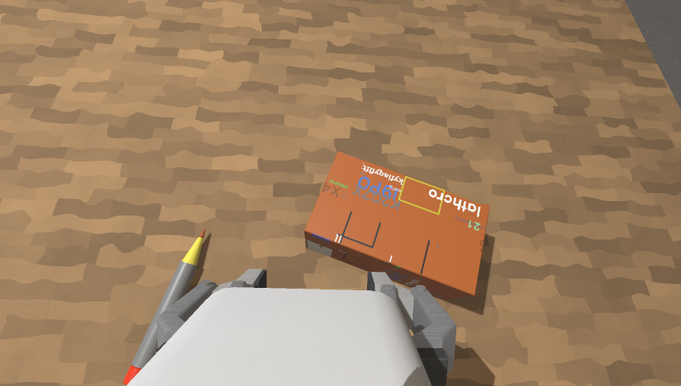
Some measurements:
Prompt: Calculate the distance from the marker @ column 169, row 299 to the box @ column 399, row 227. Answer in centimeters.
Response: 22

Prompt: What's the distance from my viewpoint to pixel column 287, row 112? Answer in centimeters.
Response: 39

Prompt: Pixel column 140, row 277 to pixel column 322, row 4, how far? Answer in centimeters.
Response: 46

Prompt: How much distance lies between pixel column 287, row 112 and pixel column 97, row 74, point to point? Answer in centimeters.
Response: 25

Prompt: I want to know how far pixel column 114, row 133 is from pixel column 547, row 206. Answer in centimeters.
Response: 54

